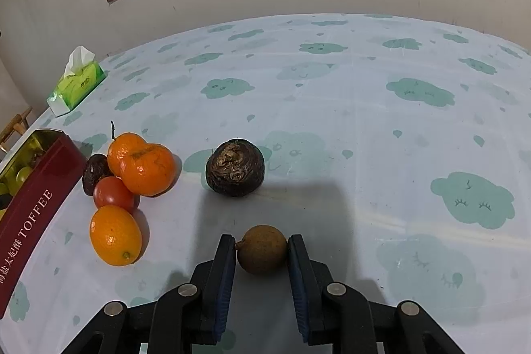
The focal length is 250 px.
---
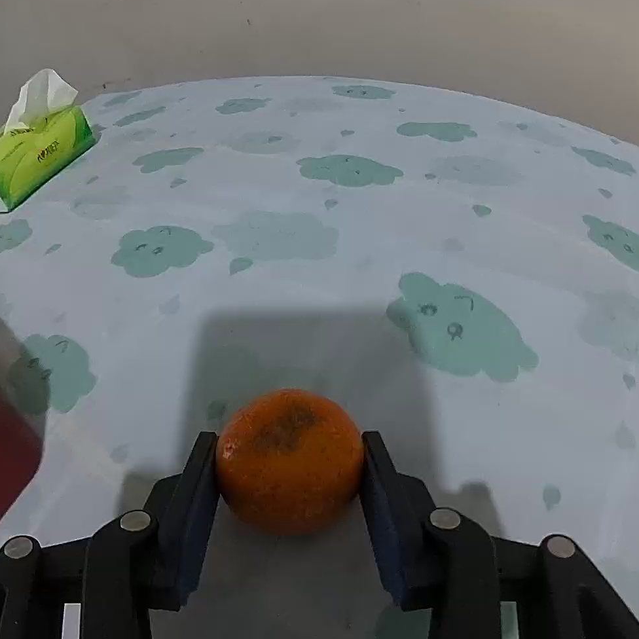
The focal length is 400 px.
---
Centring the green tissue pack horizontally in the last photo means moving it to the right.
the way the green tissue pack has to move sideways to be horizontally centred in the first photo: right.
